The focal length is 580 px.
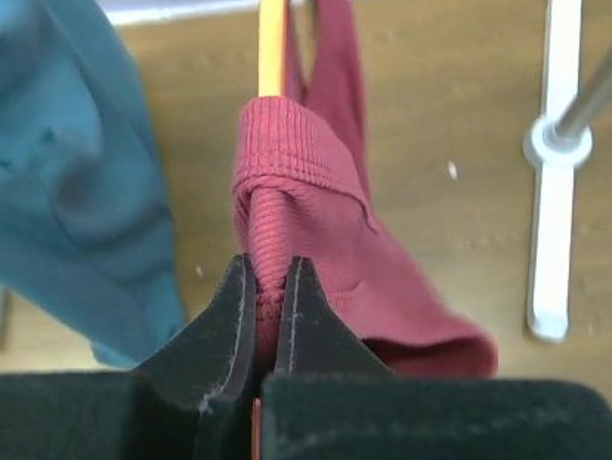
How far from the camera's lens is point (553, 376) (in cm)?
52.2

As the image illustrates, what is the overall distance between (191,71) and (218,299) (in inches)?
22.23

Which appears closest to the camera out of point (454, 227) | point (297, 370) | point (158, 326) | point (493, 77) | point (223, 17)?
point (297, 370)

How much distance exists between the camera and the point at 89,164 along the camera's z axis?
37.1cm

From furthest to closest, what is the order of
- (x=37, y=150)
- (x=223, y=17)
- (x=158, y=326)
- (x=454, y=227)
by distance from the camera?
(x=223, y=17) → (x=454, y=227) → (x=158, y=326) → (x=37, y=150)

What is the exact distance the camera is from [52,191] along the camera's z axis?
0.340 meters

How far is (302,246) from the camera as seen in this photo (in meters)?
0.143

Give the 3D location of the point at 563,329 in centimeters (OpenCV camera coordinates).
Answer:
(22.4, 8.5, 50.9)

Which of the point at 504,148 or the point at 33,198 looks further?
the point at 504,148

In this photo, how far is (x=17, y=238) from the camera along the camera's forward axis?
348 millimetres

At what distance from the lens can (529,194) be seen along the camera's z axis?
1.861 feet

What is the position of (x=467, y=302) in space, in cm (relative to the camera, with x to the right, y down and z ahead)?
(15.0, 6.7, 54.4)

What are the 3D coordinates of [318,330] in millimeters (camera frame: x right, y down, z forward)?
(2, 16, 95)

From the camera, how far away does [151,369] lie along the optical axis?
0.264 ft

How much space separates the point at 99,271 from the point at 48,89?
156 mm

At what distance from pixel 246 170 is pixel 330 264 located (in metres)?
0.042

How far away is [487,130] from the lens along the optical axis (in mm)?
588

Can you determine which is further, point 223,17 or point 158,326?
point 223,17

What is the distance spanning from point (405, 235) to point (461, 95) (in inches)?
6.48

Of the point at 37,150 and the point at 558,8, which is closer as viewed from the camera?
the point at 37,150

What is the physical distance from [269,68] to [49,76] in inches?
11.27

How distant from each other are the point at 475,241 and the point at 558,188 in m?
0.092

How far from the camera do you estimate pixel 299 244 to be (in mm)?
141
